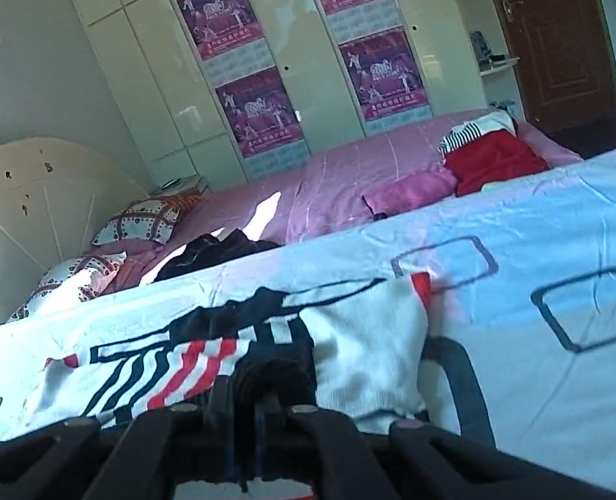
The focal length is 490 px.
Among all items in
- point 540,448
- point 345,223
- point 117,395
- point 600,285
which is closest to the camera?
point 540,448

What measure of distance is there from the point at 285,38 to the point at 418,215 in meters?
2.193

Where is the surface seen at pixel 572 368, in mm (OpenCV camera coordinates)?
(203, 86, 325)

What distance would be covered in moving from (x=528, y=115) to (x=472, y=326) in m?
3.050

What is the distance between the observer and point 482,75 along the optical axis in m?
2.708

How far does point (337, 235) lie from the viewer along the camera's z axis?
71.3cm

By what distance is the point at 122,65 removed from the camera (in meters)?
2.626

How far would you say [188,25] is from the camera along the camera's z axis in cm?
251.2

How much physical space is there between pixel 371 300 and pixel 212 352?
0.172 metres

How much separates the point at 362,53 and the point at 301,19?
38.0cm

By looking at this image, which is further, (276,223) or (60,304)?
(276,223)

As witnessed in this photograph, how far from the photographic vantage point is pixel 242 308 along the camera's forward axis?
0.574 metres

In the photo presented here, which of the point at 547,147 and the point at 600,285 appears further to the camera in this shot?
the point at 547,147

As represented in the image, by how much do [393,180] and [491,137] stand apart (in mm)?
352

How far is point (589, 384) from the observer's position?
12.00 inches

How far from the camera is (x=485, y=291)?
45.5 cm

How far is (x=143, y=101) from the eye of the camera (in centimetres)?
272.4

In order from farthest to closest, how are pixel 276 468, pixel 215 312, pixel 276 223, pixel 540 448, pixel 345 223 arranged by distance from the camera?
pixel 276 223
pixel 345 223
pixel 215 312
pixel 540 448
pixel 276 468

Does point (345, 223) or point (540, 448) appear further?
point (345, 223)

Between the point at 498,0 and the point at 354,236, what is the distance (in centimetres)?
284.6

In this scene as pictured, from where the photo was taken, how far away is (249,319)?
54.9 centimetres

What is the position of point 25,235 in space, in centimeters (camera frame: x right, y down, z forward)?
(-110.7, -6.8, 170.4)

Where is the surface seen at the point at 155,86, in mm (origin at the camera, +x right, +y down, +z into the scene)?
(-877, -979, 2681)
